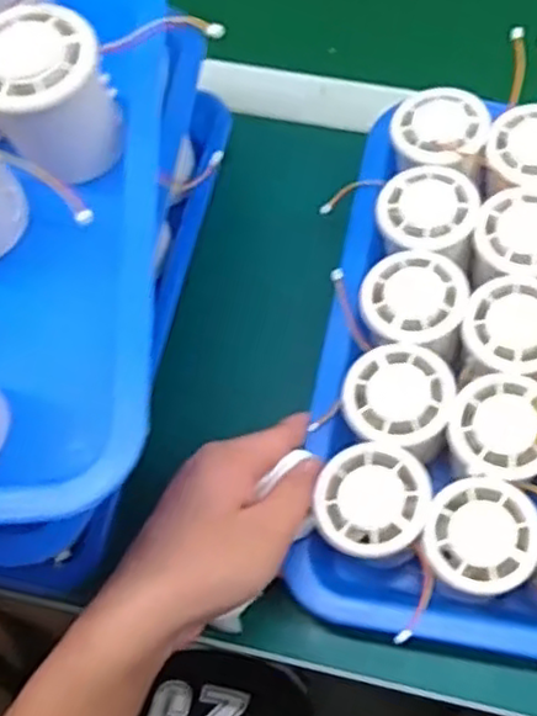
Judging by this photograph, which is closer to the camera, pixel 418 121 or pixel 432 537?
pixel 432 537

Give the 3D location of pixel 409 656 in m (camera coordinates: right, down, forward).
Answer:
(0.076, 0.162, 0.414)

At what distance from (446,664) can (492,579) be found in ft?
0.245

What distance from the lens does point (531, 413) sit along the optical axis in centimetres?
39.6

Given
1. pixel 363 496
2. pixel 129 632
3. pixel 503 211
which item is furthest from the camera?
pixel 503 211

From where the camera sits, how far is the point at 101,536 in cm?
43.6

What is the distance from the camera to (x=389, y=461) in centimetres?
39.3

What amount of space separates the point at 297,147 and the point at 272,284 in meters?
0.108

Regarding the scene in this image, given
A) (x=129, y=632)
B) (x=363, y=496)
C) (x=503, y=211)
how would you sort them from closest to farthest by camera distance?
(x=129, y=632), (x=363, y=496), (x=503, y=211)

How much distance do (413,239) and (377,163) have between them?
0.262 ft

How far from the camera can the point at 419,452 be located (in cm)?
39.4

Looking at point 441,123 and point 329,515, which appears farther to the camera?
point 441,123

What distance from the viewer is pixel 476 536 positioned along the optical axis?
1.223ft

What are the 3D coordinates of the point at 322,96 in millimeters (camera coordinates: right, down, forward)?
(39, -180, 569)

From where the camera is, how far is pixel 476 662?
0.406m

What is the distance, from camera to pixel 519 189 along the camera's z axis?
45.3 centimetres

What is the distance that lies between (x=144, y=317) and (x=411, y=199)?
0.630 feet

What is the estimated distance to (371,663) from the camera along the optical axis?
41.5 centimetres

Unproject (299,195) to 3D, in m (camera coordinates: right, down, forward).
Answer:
(0.022, -0.107, 0.540)

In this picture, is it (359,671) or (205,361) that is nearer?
(359,671)

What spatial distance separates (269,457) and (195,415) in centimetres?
6.7

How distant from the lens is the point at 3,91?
1.205ft

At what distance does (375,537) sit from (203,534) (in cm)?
8.4
